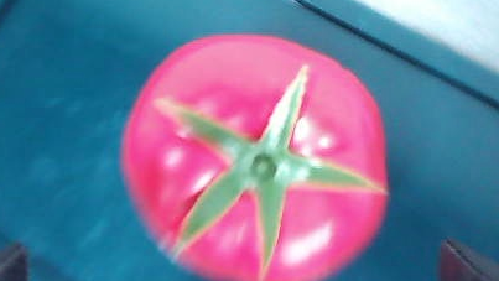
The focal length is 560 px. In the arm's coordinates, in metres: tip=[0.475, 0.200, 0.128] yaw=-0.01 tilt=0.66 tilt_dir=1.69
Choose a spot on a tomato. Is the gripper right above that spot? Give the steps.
Tomato: at (254, 162)
Spot straight below the gripper: (245, 265)
Gap right in the picture: about 0.003 m
Gap up in the picture: about 0.026 m
Picture right, in the arm's axes = (cos(yaw), sin(yaw)) = (cos(-0.01), sin(-0.01)) = (1.000, -0.010)
Picture up, in the arm's axes = (-sin(yaw), cos(yaw)) = (0.010, 1.000)
Move = gap right * picture right + gap up * picture up = 0.003 * (1.000, -0.010) + 0.026 * (0.010, 1.000) = (0.003, 0.026) m
New position = tip + move = (0.475, 0.200) + (0.003, 0.026) = (0.478, 0.226) m
Distance to move = sqrt(0.003^2 + 0.026^2) = 0.026 m
Lined up (within 0.02 m)? 0.026 >= 0.02, so no
